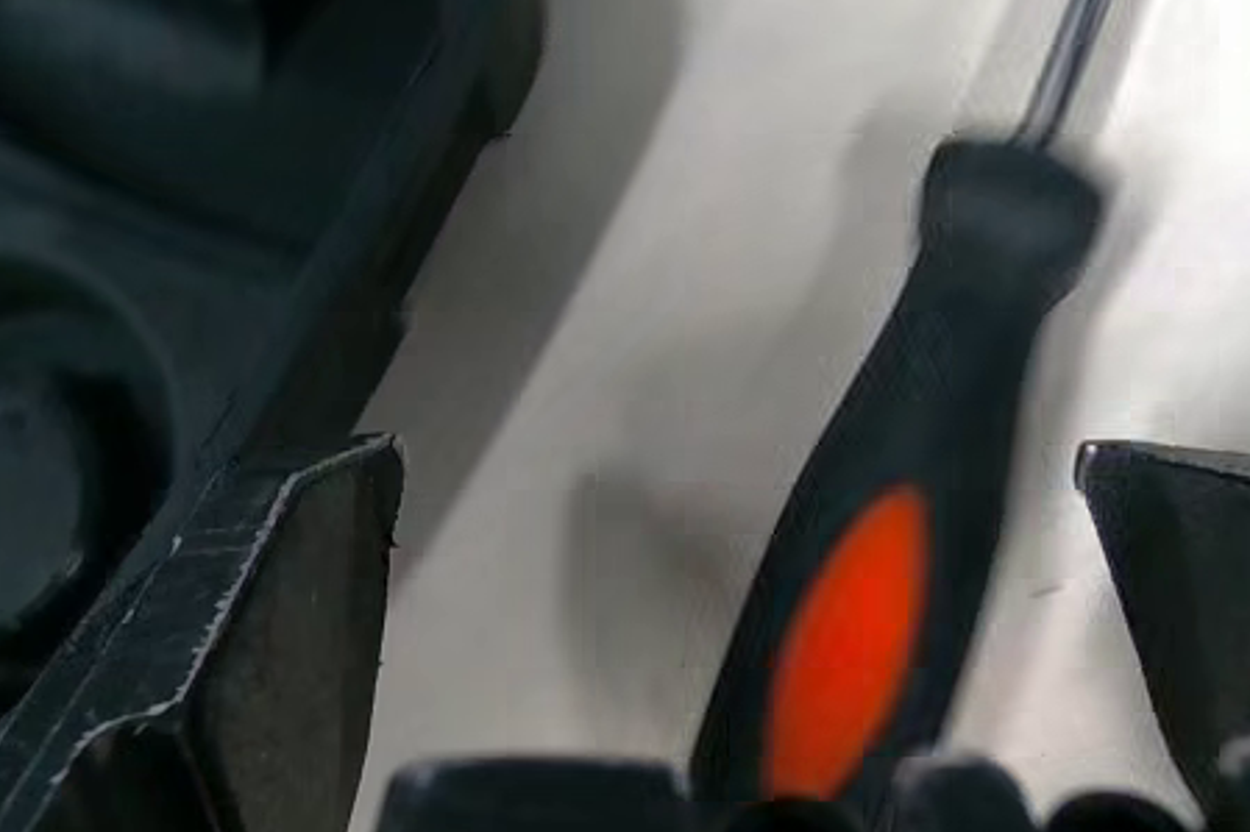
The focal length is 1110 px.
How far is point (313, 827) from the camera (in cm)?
7.3
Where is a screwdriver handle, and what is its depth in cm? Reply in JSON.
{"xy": [856, 627], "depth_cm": 10.4}
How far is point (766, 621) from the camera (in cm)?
10.7
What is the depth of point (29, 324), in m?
0.126
